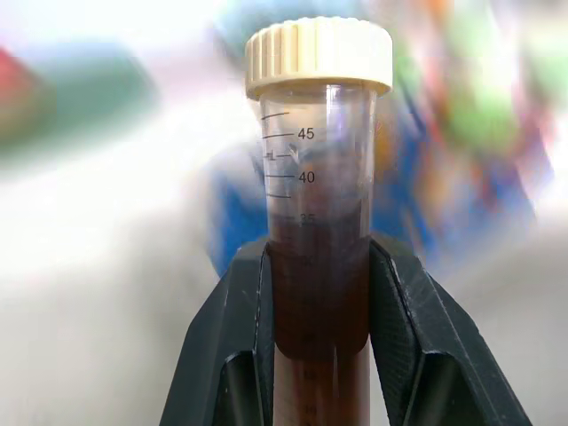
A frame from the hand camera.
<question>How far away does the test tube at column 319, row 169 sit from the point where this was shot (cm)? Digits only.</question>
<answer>7.5</answer>
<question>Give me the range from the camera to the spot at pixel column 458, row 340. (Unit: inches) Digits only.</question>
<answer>2.4</answer>
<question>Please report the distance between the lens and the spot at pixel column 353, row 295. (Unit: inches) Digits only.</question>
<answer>3.2</answer>
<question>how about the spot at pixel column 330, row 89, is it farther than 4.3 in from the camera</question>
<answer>No.</answer>
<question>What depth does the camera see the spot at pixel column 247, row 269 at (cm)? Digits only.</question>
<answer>7.6</answer>
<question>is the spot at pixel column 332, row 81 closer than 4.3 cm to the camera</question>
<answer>No.</answer>
